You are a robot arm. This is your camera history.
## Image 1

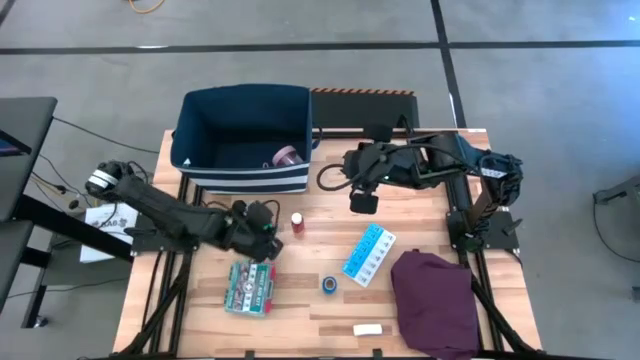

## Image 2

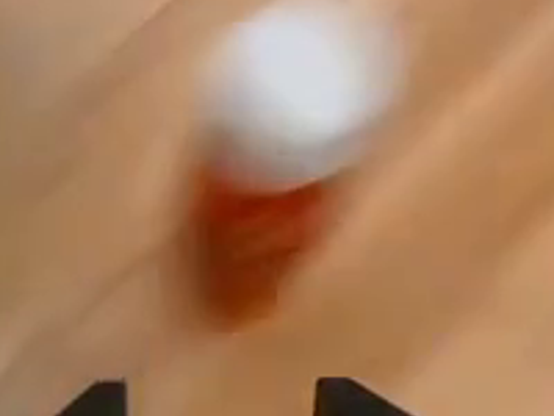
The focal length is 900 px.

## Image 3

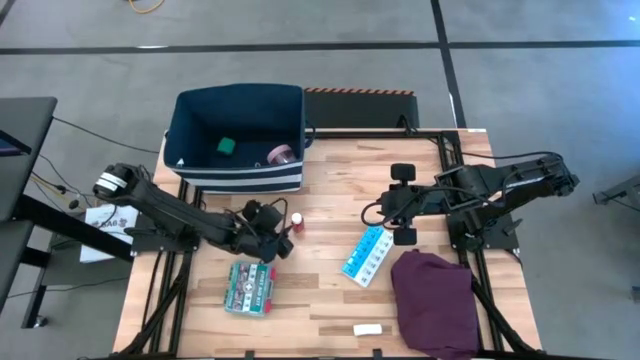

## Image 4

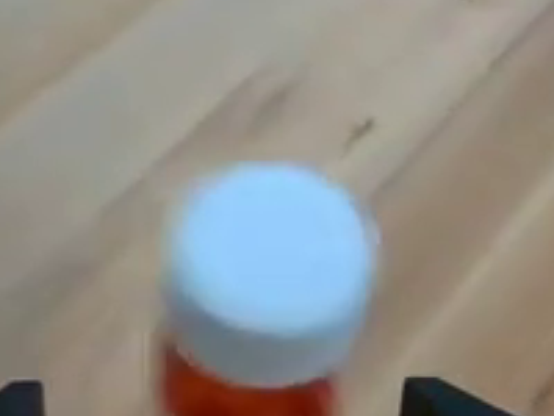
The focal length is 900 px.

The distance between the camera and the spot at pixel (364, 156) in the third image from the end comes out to 28.0 centimeters.
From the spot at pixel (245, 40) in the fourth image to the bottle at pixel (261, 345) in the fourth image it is 18.7 centimeters.
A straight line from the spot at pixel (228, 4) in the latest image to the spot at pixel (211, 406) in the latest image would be 19.4 centimeters long.
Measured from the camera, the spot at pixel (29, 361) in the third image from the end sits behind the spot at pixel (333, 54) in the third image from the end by 7.0 centimeters.
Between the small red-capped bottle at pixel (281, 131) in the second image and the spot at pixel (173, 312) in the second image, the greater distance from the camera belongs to the spot at pixel (173, 312) in the second image.
